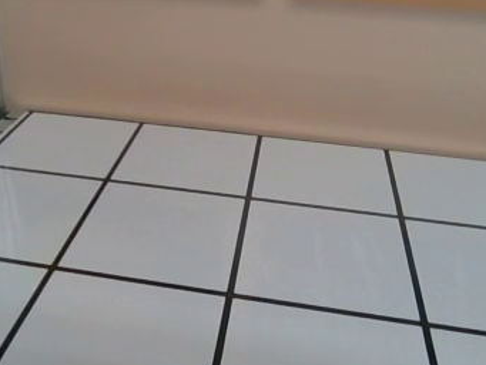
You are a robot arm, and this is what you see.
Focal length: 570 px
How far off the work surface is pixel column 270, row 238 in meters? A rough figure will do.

0.00

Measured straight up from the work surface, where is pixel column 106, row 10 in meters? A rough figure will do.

0.08

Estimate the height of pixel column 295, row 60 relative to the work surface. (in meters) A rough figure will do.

0.05

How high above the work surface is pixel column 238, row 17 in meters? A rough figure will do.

0.08

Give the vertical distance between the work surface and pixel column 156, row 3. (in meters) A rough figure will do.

0.09

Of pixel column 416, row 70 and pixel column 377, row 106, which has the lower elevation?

pixel column 377, row 106

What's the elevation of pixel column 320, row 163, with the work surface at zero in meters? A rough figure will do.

0.00

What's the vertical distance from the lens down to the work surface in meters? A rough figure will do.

0.20

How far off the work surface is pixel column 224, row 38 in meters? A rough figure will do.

0.06

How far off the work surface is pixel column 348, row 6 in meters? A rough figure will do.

0.10

